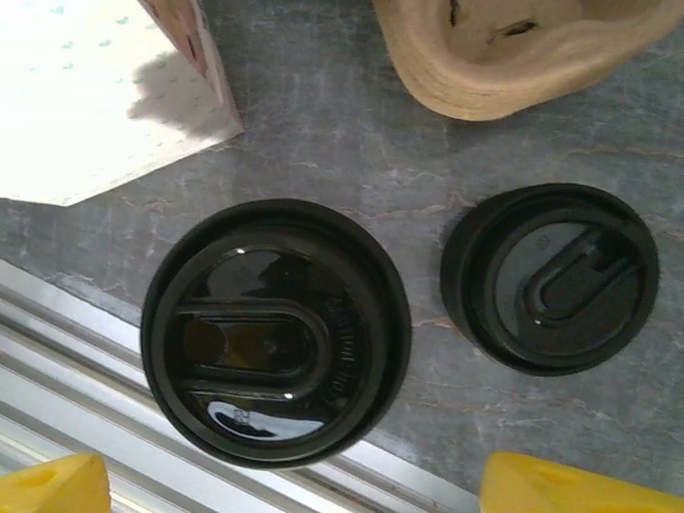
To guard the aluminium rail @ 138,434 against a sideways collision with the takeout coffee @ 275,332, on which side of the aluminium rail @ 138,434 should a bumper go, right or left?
Right.
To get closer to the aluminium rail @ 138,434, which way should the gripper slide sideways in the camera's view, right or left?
Left.
